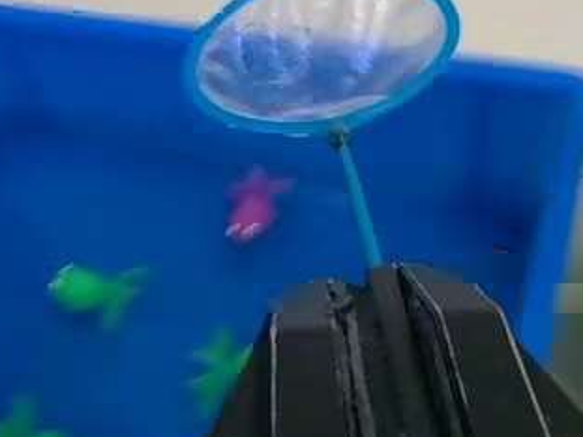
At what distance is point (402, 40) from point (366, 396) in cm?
15.9

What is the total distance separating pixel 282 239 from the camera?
31.9 centimetres

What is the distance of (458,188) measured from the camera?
29.6cm

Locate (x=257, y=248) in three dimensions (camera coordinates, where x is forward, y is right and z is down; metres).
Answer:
(0.318, -0.014, 0.013)

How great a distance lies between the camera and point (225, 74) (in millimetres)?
204

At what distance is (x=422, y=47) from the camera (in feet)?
0.667

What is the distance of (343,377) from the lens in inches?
2.62

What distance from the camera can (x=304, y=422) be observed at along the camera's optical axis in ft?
0.199

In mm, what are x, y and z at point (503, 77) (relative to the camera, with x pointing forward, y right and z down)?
(261, 75, -49)

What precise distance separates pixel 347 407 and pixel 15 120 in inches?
12.86

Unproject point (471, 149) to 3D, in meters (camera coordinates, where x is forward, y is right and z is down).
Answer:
(0.283, 0.069, -0.026)

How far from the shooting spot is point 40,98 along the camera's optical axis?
351mm

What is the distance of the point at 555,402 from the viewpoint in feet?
0.205

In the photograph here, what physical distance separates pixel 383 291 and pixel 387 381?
16 mm

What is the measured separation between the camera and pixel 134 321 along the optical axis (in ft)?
0.979
